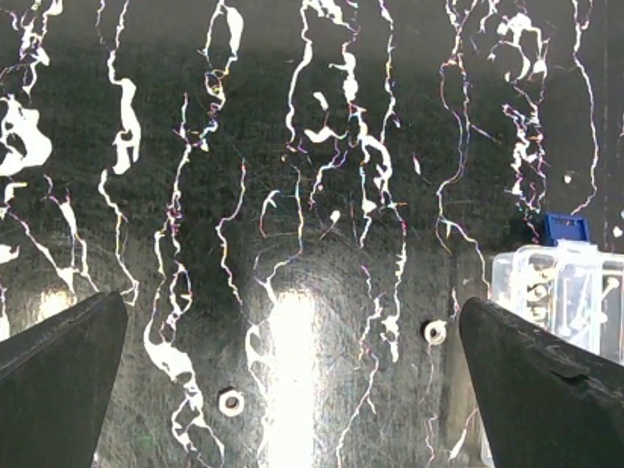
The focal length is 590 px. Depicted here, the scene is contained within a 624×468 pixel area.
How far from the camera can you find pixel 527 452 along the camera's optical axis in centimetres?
11.0

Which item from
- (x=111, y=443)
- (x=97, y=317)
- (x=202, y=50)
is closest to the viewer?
(x=97, y=317)

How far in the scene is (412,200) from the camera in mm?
353

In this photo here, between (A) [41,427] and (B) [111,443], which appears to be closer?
(A) [41,427]

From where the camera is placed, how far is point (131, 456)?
0.309 m

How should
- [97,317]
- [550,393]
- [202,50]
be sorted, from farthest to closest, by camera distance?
[202,50], [97,317], [550,393]

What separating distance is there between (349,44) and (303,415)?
0.217 meters

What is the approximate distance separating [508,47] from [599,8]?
0.246 feet

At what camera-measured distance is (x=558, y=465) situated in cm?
9.8

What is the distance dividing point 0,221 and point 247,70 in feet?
0.512

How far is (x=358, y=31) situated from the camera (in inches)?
13.87

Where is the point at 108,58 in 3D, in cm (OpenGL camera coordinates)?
(-11.1, 9.6, -31.9)

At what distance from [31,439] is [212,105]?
256 millimetres

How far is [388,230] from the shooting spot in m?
0.349

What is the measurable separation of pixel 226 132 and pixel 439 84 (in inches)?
5.29

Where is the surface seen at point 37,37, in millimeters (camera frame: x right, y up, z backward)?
(-147, 106, -312)

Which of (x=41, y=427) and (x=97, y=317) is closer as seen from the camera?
(x=41, y=427)

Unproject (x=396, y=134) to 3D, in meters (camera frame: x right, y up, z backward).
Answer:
(0.050, 0.060, -0.354)

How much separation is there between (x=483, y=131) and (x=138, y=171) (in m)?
0.208

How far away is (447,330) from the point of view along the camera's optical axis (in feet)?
1.156

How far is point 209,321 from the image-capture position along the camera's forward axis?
32.3cm

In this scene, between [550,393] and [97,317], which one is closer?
[550,393]

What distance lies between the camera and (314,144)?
0.342m
